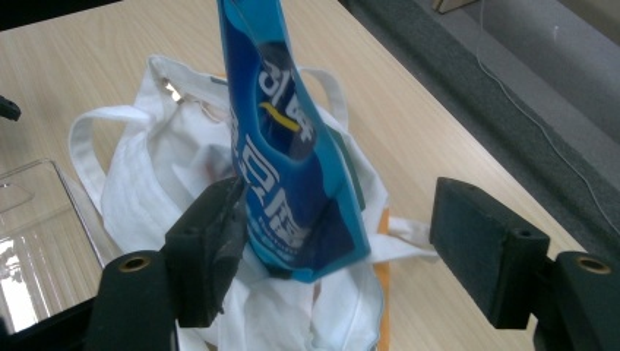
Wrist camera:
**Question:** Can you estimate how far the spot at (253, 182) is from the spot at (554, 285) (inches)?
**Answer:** Roughly 6.9 inches in a straight line.

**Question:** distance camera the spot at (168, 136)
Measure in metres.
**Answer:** Looks like 0.351 metres.

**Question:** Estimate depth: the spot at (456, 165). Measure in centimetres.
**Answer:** Depth: 39.8 centimetres.

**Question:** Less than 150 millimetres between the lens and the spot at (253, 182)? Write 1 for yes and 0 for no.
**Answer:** 0

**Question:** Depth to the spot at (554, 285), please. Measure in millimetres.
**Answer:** Estimated at 62 millimetres.

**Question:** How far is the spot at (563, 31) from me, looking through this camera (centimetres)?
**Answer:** 148.4 centimetres or so.

